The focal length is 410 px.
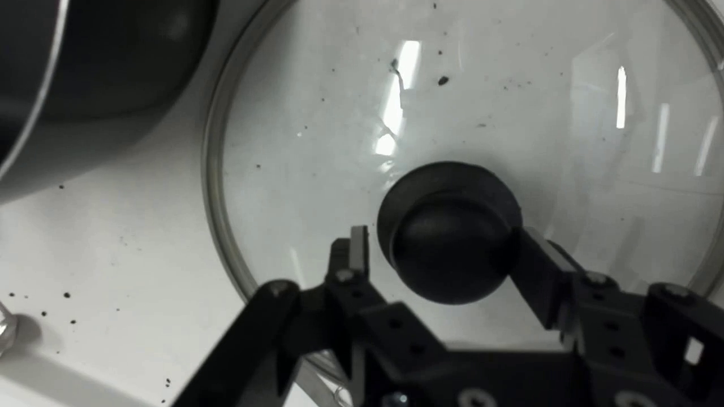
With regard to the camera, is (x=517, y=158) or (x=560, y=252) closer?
(x=560, y=252)

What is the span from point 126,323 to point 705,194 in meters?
0.334

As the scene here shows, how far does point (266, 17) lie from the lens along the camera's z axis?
0.638 feet

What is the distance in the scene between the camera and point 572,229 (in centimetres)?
20.2

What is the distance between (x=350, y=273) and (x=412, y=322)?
0.032 meters

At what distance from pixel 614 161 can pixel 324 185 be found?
0.451ft

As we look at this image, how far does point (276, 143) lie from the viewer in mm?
214

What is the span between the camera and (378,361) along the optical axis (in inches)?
3.75

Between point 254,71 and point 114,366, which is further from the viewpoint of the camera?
point 114,366

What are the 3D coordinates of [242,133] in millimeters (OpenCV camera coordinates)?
(-63, -37, 215)

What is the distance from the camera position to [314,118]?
0.206 meters

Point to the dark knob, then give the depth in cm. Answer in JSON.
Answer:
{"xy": [449, 276], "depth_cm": 15.6}

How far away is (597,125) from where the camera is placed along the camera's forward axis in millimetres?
185

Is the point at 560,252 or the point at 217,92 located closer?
the point at 560,252

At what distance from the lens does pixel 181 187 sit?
23.3 cm

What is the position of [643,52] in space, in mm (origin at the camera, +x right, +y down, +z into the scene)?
(116, -63, 173)

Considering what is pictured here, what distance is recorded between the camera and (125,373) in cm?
29.1

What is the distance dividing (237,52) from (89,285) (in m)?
0.185
